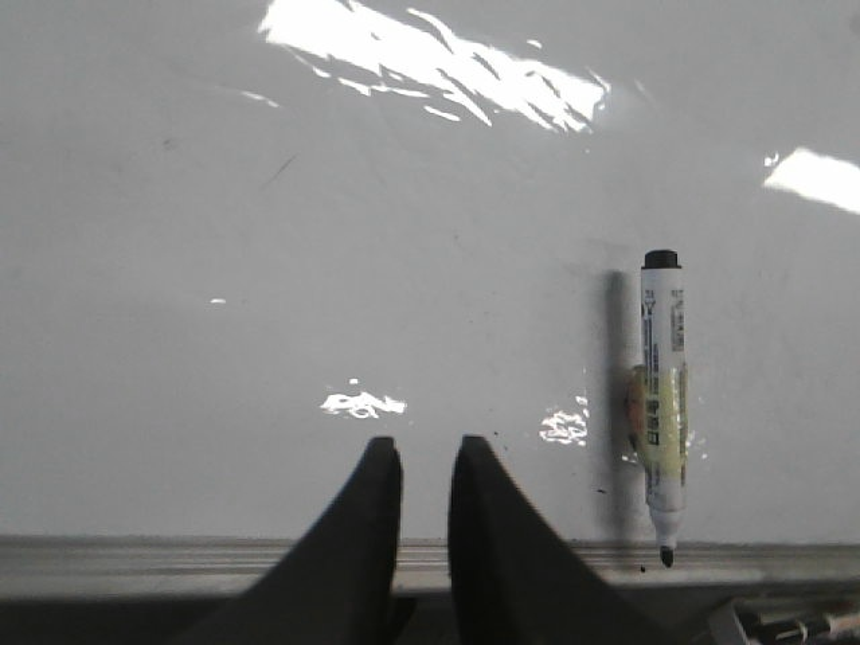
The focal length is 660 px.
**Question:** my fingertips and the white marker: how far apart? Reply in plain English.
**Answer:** From the fingertips, the distance to the white marker comes to 18.1 centimetres.

